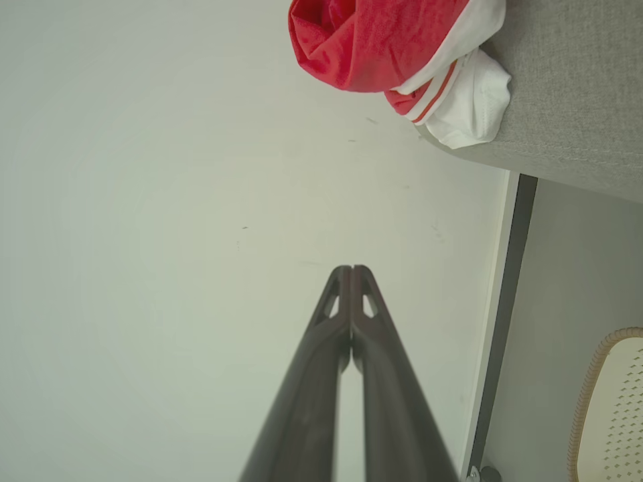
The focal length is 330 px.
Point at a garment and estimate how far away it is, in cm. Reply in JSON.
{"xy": [392, 47], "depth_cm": 17.8}
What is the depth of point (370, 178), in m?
0.608
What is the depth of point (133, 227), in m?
0.585
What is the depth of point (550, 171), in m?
0.234
